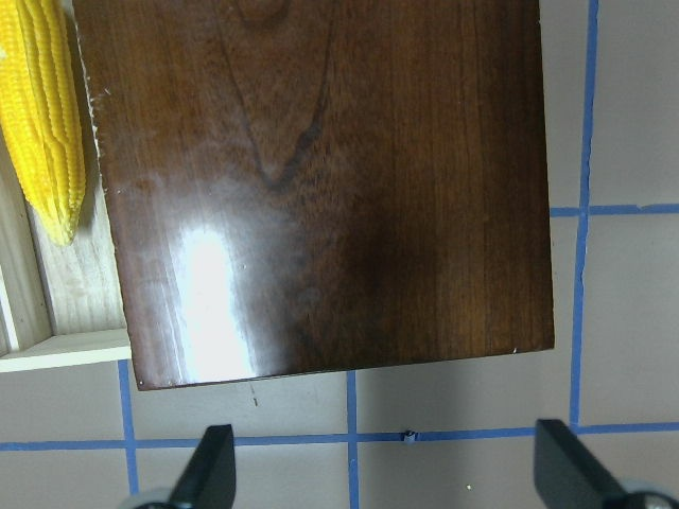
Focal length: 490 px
Q1. What is the depth gap between the gripper fingertips and the corn located at [48, 116], along the approach direction only? Roughly is fine.
A1. 18 cm.

Q2. Which way is the corn located at [48, 116] from the fingertips, left or right, and how far? Roughly is fine.
A2. 21 cm left.

